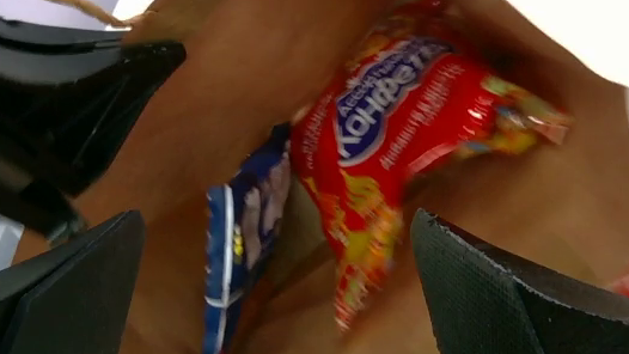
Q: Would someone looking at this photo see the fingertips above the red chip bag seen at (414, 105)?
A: no
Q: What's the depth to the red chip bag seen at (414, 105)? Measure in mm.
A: 279 millimetres
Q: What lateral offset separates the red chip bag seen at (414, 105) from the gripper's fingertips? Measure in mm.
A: right: 82 millimetres
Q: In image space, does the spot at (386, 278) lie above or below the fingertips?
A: below
